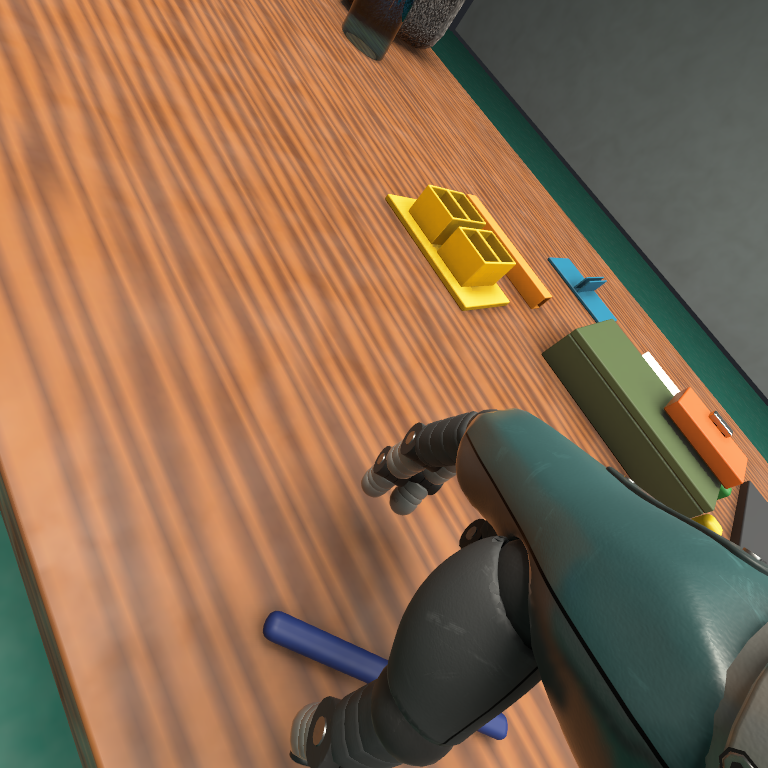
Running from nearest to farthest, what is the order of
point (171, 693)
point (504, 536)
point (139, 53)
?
1. point (504, 536)
2. point (171, 693)
3. point (139, 53)

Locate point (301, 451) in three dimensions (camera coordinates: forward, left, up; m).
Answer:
(0.248, 0.047, -0.038)

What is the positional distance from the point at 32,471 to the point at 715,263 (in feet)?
24.714

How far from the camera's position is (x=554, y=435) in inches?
4.65

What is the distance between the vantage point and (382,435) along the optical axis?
0.291 metres

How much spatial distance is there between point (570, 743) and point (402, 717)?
0.137ft

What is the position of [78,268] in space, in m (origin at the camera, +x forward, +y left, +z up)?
(0.229, 0.161, 0.061)

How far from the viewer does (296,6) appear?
676mm

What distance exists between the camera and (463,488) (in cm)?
12.5

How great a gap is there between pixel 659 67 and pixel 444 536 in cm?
801.3

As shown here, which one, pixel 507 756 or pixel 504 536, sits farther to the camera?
pixel 507 756

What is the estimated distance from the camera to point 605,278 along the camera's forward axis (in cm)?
88.1

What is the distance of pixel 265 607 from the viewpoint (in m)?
0.194

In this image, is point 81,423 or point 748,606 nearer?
point 748,606

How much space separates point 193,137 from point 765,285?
736.4 cm

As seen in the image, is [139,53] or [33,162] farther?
[139,53]

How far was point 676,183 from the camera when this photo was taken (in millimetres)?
6004

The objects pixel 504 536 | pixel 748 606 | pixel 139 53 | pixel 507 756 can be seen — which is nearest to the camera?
pixel 748 606

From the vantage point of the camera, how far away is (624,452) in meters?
0.464

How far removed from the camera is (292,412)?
0.850 feet

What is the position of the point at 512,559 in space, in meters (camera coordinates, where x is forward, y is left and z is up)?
(0.091, -0.027, -0.037)

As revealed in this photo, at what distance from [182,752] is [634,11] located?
28.041ft

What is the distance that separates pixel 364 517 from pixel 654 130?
780.0 centimetres
